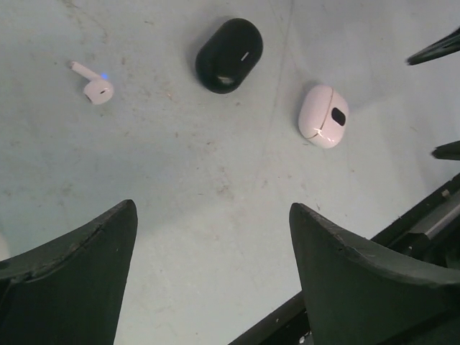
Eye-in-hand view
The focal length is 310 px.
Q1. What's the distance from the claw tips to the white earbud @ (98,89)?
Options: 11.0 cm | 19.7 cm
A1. 11.0 cm

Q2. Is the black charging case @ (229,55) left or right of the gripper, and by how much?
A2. right by 1.3 cm

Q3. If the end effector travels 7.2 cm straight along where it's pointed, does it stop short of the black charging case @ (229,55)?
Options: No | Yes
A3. Yes

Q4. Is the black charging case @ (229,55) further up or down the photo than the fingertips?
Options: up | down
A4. up

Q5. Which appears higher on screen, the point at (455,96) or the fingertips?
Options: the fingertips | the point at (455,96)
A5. the point at (455,96)

